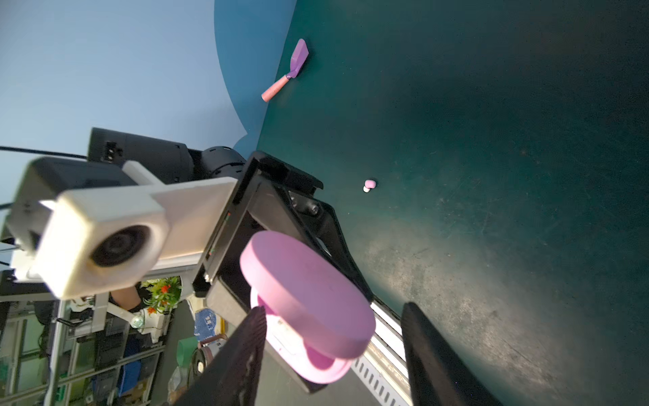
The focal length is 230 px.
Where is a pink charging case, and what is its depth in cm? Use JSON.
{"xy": [321, 322], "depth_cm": 7.0}
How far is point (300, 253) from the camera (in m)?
0.10
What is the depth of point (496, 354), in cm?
29.2
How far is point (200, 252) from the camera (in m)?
0.15
